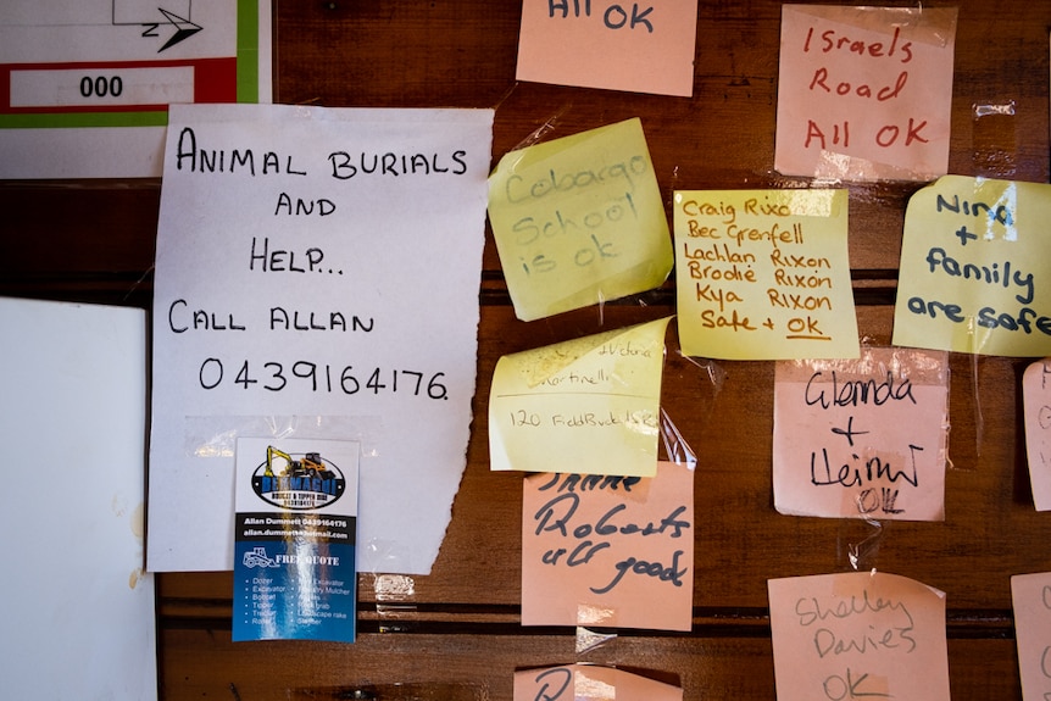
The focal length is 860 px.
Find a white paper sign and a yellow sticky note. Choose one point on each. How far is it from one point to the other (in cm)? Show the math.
White paper sign: at (316, 313), depth ≈ 38.3 cm
Yellow sticky note: at (579, 221), depth ≈ 37.5 cm
Difference in the image plane ≈ 12.4 cm
Depth difference = 38.3 − 37.5 = 0.8 cm
Straight-line distance = √(difference in the image plane² + depth difference²) = √(12.4² + 0.8²) = 12.4 cm
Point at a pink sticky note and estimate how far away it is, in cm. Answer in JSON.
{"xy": [862, 435], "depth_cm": 37.9}
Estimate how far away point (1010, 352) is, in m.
0.376
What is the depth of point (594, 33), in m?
0.373
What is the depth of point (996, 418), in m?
0.380
